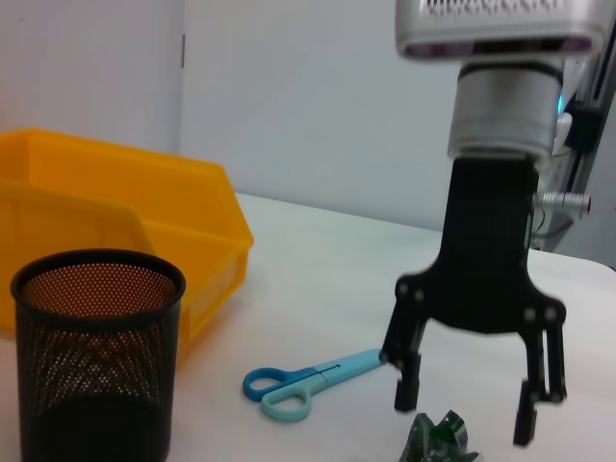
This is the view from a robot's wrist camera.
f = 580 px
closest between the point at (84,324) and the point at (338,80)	the point at (84,324)
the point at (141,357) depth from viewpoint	0.285 m
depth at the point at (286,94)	0.786 m
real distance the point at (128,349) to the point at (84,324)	0.025 m
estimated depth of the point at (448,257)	0.308 m
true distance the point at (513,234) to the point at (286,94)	0.541 m
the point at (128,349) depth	0.278 m
